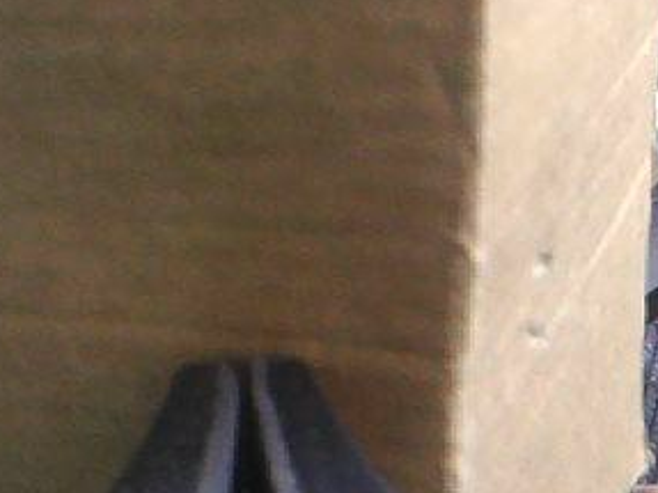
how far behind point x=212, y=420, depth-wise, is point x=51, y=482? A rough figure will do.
0.03 metres.

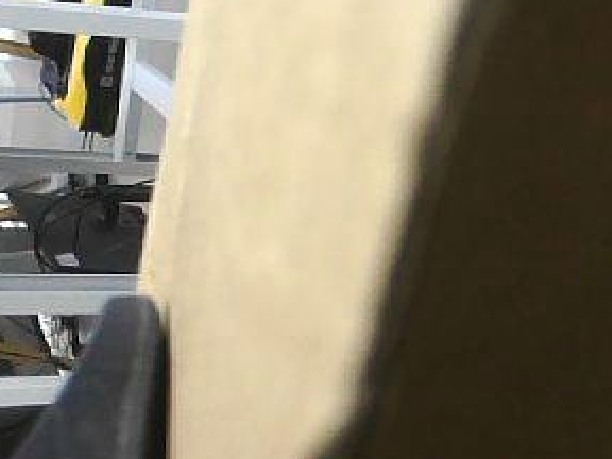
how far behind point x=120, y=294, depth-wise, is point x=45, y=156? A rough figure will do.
0.84 metres.

